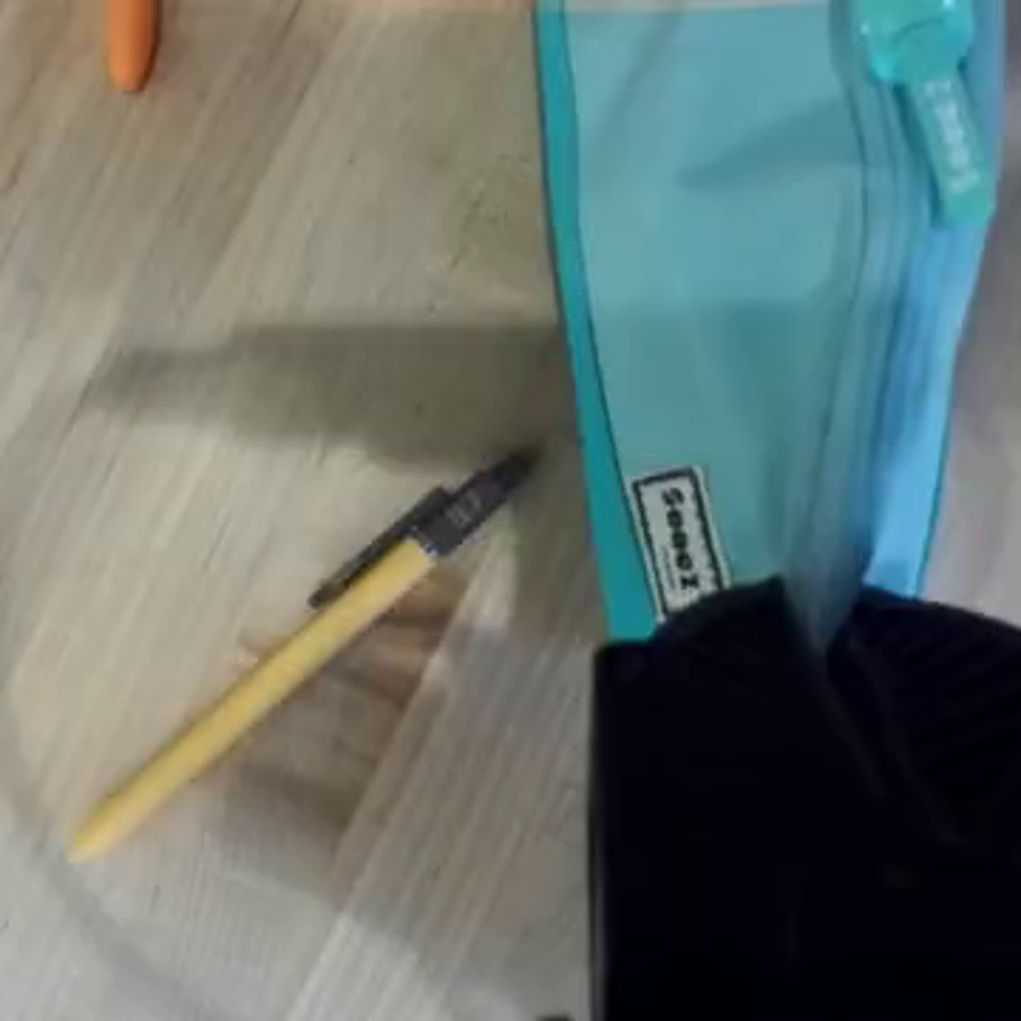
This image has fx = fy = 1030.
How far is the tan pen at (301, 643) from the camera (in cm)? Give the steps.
Real size ≈ 14.7 cm
Endpoints: (72, 845), (524, 448)
Size in pixels = √((524 − 72)² + (845 − 448)²) = 602 px
Distance = focal length × real size ÷ size in pixels = 1030 × 14.7 ÷ 602 = 25.2 cm
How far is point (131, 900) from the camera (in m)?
0.258
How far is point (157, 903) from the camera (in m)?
0.259
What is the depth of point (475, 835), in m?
0.266
